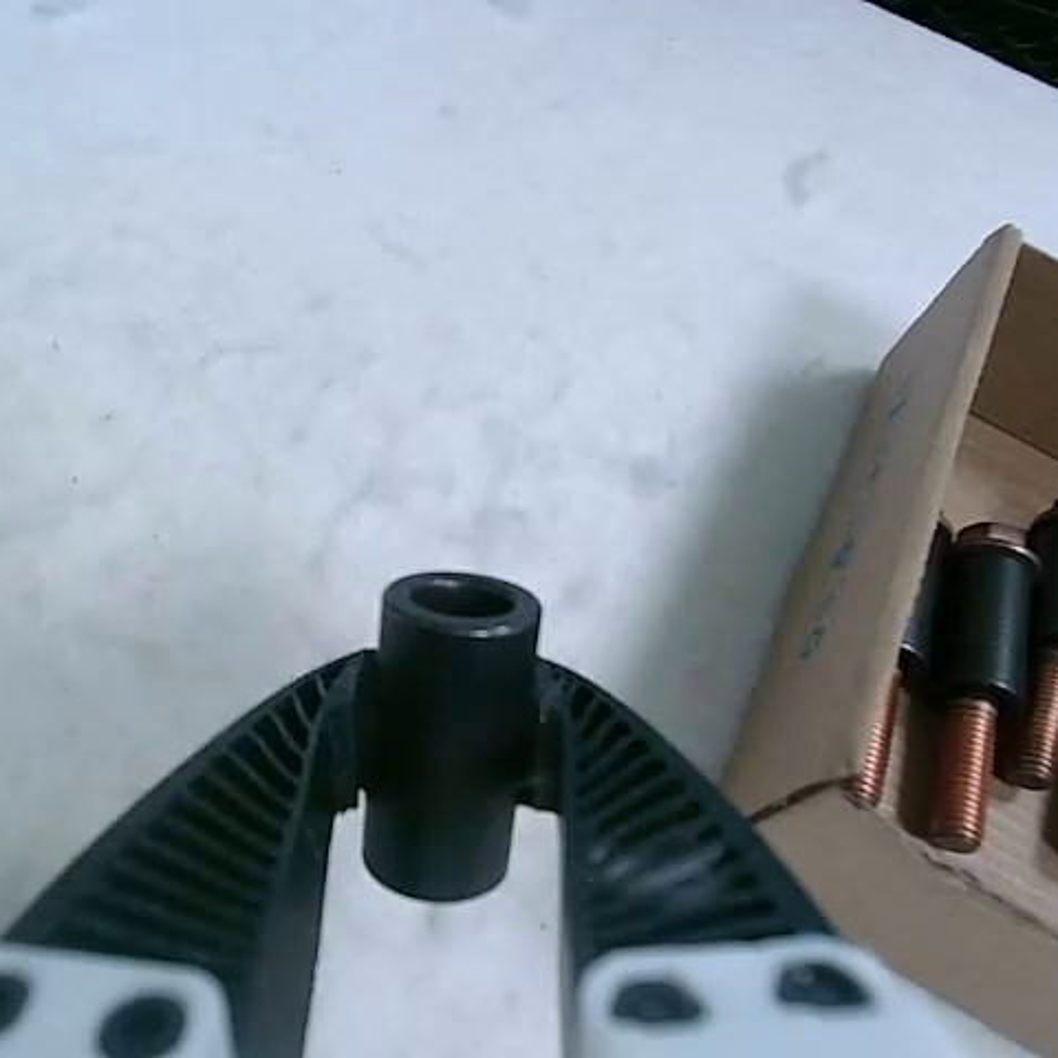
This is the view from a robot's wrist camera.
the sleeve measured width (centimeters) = 2
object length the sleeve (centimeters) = 4
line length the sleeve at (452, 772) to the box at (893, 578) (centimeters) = 9
